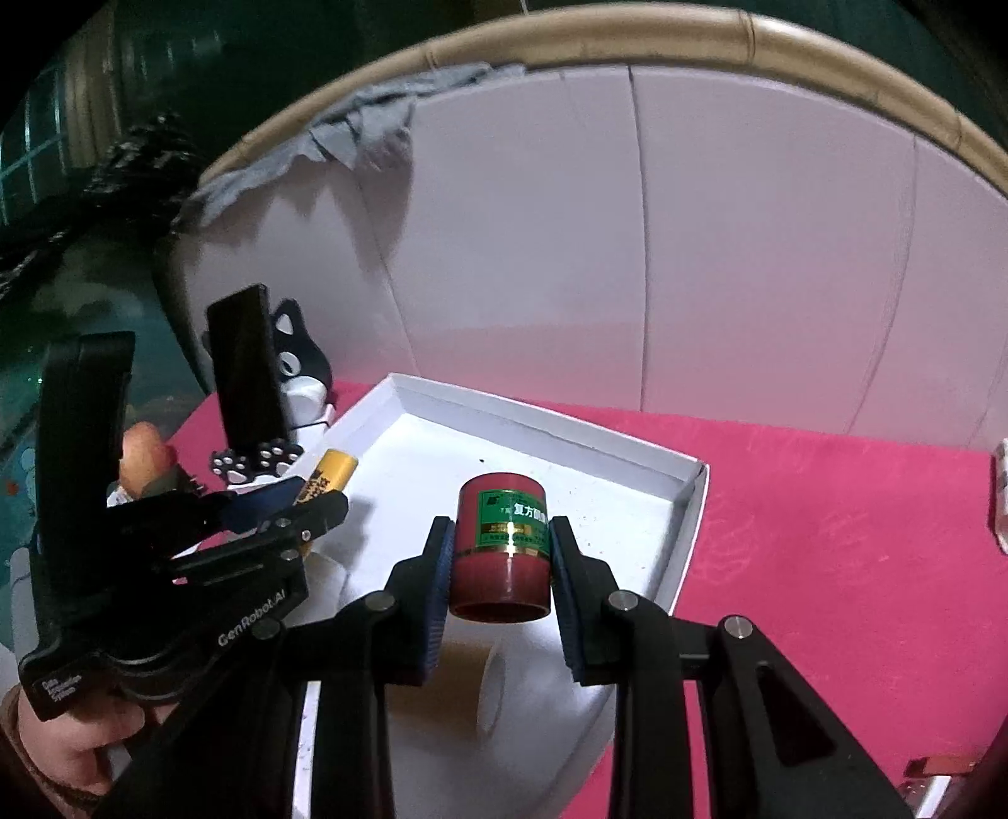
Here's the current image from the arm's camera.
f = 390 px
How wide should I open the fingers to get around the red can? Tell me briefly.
2.7 cm wide.
